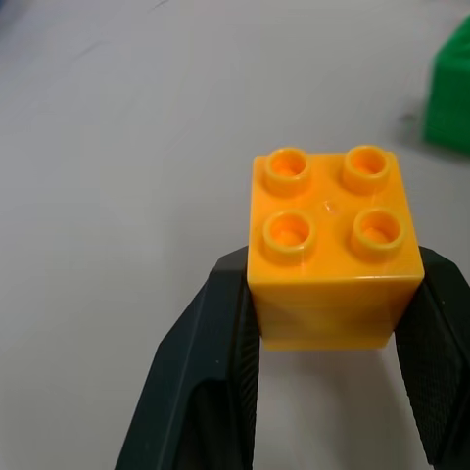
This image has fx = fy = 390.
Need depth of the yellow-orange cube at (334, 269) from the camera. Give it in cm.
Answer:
7.2cm
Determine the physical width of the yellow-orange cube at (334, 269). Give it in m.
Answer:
0.032m
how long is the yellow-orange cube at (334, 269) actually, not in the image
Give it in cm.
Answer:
4.6cm
